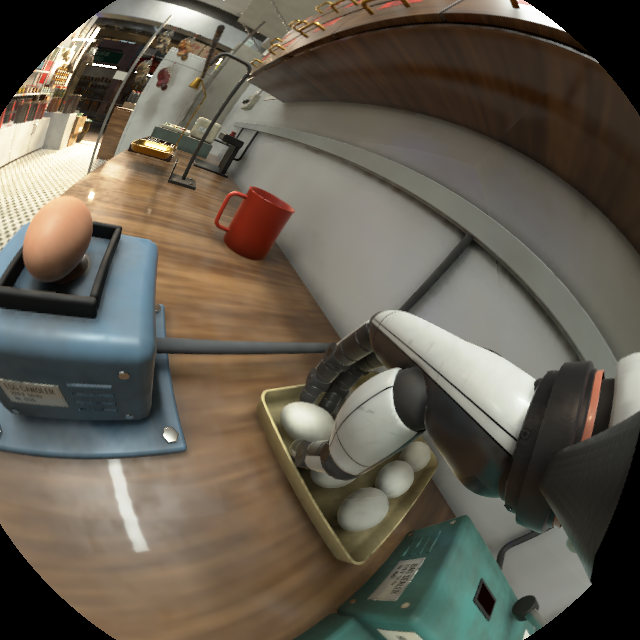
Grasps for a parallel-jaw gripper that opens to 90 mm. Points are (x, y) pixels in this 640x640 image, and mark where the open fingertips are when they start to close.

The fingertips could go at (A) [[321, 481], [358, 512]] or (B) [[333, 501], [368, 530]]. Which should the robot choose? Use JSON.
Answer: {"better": "B", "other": "finger_hits_object"}

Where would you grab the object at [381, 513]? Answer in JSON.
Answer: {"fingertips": [[333, 490], [375, 527]]}

